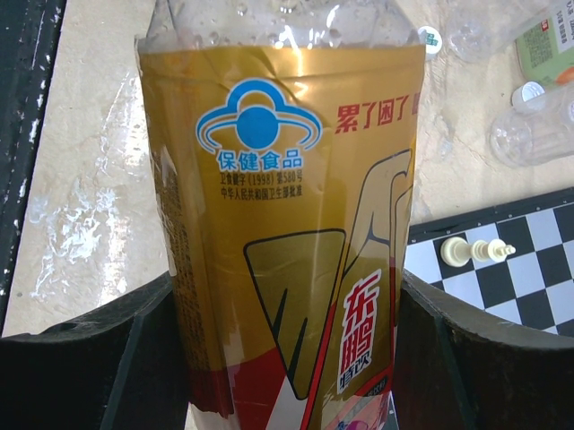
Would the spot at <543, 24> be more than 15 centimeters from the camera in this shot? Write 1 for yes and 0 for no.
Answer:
1
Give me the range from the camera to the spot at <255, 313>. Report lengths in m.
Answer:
0.076 meters
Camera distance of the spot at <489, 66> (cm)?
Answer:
37.0 centimeters
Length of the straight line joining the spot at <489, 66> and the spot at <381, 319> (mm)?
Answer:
380 millimeters
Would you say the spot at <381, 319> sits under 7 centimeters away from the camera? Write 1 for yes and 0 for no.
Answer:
0
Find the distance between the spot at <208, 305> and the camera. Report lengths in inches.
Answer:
3.2 inches
